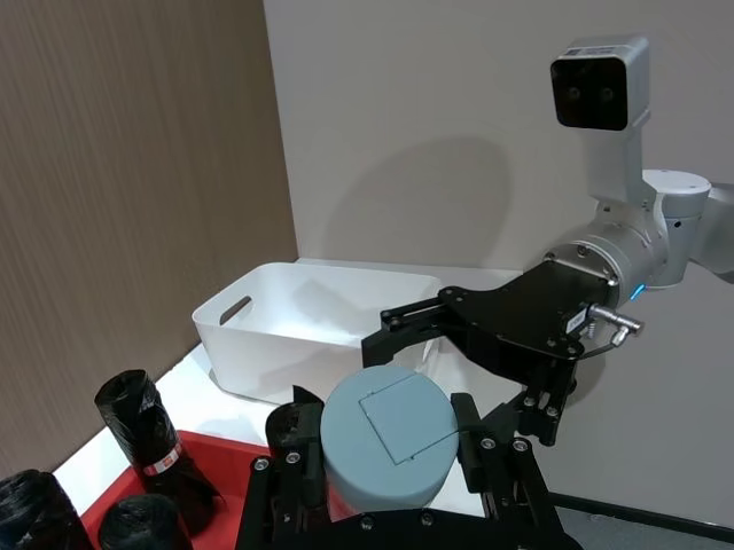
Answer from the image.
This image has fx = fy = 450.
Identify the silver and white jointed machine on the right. A robot arm
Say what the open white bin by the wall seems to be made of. Plastic
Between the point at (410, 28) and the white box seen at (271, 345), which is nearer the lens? the white box seen at (271, 345)
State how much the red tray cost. Can't tell from the photo
